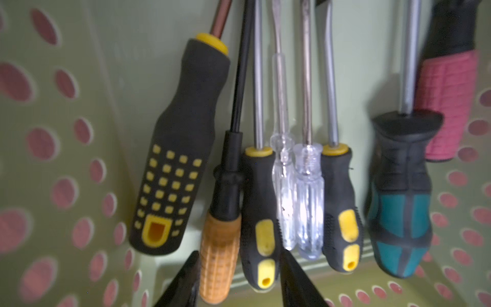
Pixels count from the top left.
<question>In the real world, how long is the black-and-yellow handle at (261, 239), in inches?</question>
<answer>About 3.1 inches.</answer>
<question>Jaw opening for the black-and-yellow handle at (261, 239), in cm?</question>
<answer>It measures about 1.9 centimeters.</answer>
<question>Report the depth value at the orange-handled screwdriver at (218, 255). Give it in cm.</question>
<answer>Maybe 9.2 centimeters.</answer>
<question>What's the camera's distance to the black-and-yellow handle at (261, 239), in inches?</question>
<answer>About 3.7 inches.</answer>
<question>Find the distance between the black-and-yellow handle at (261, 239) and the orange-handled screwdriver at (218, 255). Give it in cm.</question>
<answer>I get 2.5 centimeters.</answer>
